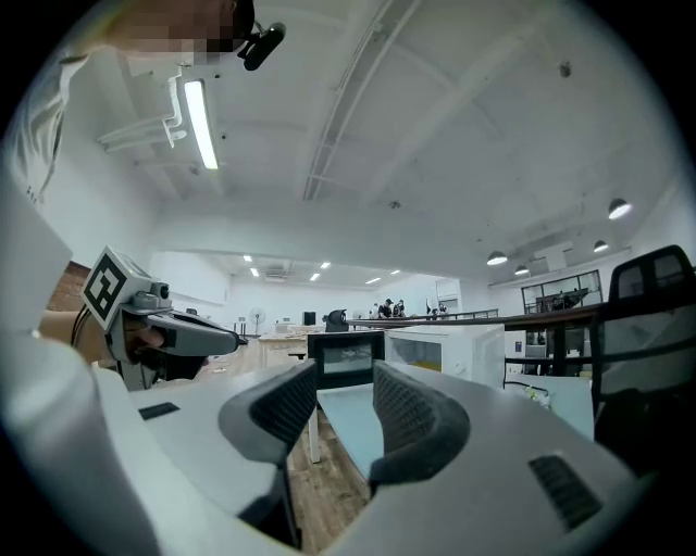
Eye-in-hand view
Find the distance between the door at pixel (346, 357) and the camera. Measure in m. approx. 0.670 m
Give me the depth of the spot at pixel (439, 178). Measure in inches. approx. 98.2 in
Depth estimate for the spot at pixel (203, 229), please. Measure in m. approx. 2.333 m
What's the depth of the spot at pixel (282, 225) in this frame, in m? approx. 2.789 m
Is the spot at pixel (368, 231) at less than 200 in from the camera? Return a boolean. true
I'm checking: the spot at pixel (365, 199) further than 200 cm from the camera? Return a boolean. true
